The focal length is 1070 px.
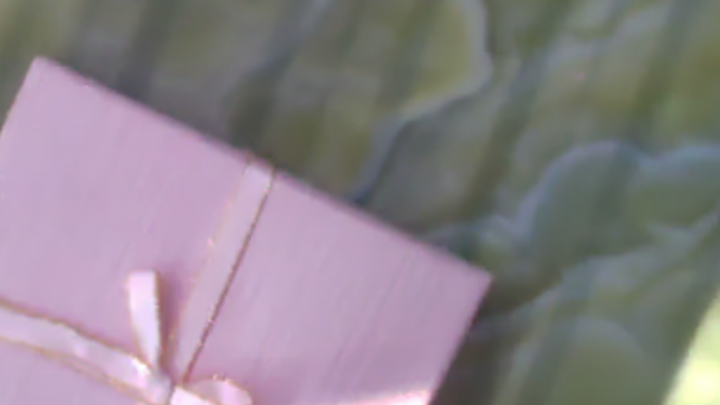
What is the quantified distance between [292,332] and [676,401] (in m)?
0.145

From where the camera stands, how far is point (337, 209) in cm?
30.8

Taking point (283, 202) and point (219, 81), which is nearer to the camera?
point (283, 202)

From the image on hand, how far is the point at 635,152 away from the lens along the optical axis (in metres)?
0.368

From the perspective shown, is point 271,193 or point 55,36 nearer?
point 271,193

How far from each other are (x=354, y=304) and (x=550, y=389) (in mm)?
92

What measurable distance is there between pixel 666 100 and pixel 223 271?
0.162 meters

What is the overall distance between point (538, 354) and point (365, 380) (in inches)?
3.06

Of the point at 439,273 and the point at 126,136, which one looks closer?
the point at 126,136

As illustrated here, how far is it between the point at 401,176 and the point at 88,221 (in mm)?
108

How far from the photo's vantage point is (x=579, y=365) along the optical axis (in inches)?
14.59

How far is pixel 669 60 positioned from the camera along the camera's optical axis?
14.46 inches

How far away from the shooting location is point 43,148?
28.8 cm

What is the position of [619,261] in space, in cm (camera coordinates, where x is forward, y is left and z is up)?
(37.0, -8.4, -1.9)

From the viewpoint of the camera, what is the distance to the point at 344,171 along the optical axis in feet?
1.144

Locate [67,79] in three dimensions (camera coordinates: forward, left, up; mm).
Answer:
(288, 81, 34)

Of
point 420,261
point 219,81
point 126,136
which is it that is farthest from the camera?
point 219,81

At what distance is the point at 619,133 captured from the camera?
0.366 metres

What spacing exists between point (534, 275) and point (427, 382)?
6.5 centimetres

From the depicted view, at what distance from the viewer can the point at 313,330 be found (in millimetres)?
309

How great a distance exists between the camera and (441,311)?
1.043 ft

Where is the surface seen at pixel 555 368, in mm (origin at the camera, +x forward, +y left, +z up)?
(369, -64, -55)

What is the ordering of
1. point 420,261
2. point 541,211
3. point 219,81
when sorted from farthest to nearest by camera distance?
point 541,211
point 219,81
point 420,261
